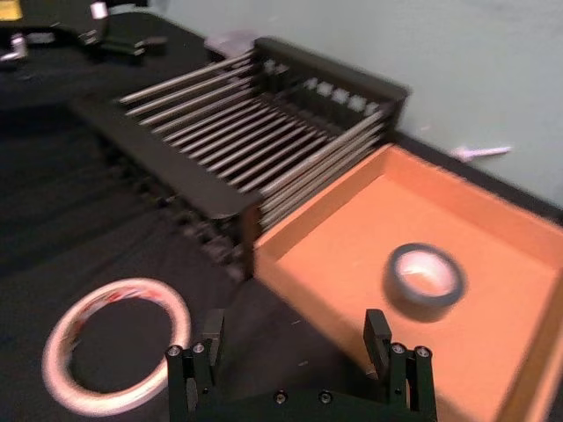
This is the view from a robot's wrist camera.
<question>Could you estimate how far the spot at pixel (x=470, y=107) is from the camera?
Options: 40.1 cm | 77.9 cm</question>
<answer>40.1 cm</answer>
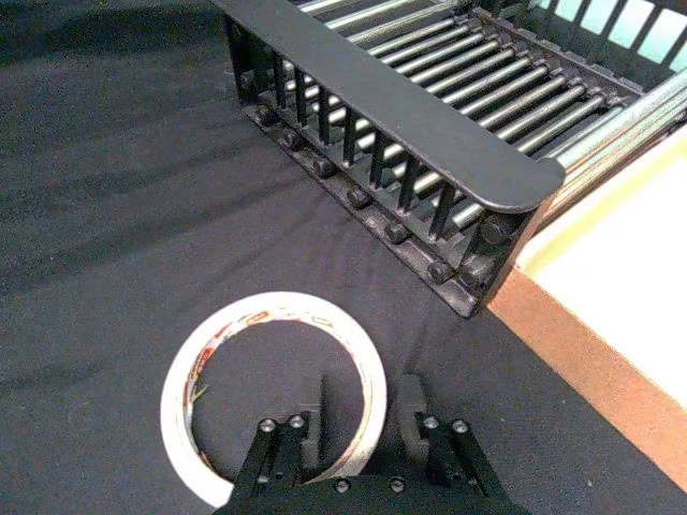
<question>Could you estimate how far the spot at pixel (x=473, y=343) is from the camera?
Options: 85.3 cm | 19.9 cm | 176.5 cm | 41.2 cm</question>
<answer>19.9 cm</answer>
